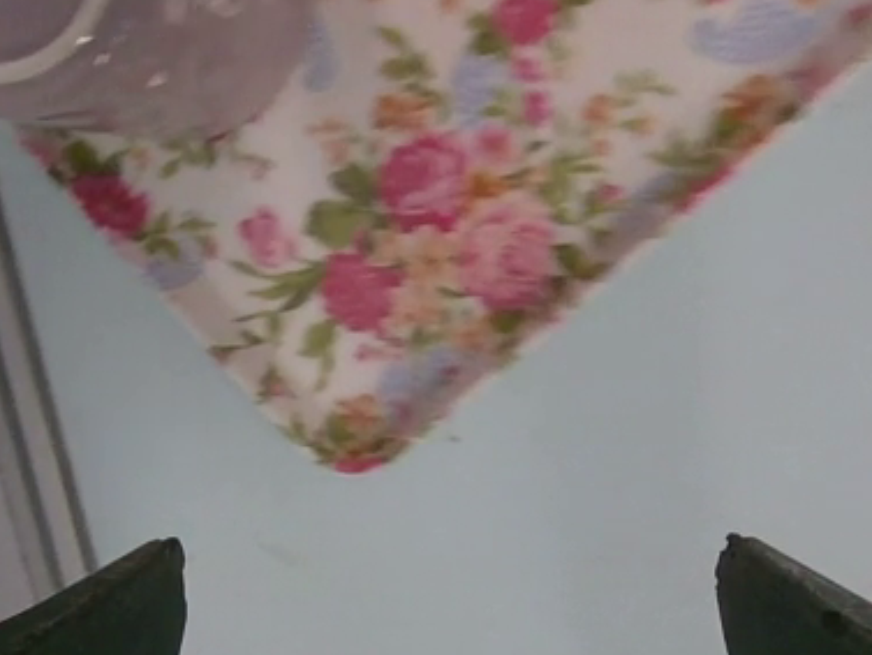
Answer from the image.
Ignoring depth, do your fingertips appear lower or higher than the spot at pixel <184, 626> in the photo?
The fingertips are higher in the photo.
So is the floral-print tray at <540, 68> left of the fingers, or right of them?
The answer is right.
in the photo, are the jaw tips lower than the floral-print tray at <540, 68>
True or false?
True.
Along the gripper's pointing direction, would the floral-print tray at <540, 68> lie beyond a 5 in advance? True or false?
True.
